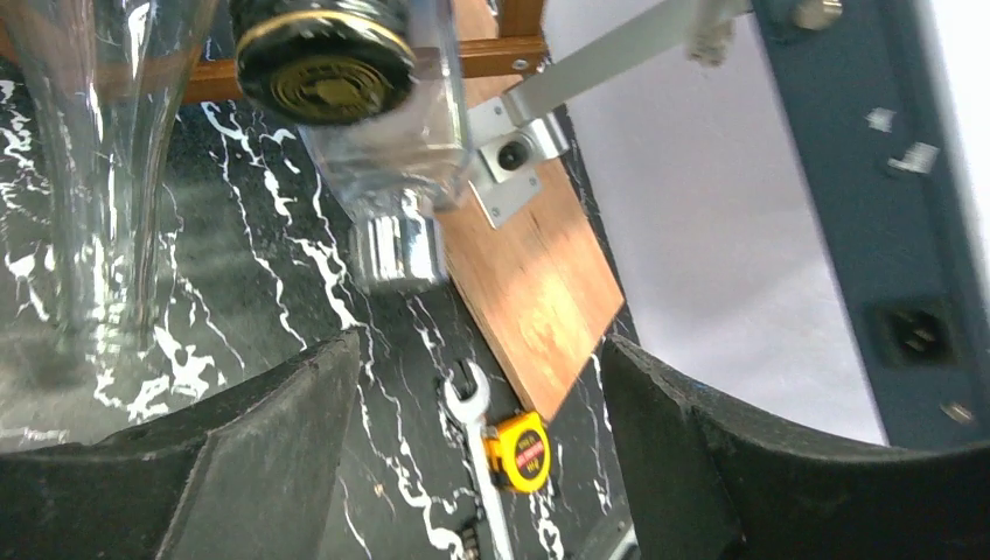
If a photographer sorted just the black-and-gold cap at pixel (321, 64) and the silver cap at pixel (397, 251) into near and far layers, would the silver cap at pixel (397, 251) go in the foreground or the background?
the background

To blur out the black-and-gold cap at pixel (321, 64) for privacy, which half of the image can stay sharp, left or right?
right

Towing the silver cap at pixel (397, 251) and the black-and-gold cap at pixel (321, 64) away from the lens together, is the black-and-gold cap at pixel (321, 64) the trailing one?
yes

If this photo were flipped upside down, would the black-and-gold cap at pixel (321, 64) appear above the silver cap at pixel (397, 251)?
no

